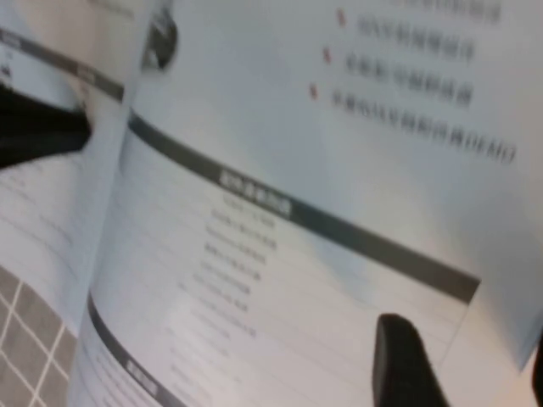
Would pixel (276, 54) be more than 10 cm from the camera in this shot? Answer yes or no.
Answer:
Yes
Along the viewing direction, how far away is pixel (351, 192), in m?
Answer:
0.166 m.
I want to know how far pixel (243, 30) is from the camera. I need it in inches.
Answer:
Estimated at 7.0 in.
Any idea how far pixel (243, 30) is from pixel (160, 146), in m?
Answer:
The distance is about 0.057 m.
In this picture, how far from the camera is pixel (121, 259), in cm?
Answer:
About 22.6 cm.
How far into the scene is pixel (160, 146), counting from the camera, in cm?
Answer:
Its depth is about 20.5 cm.
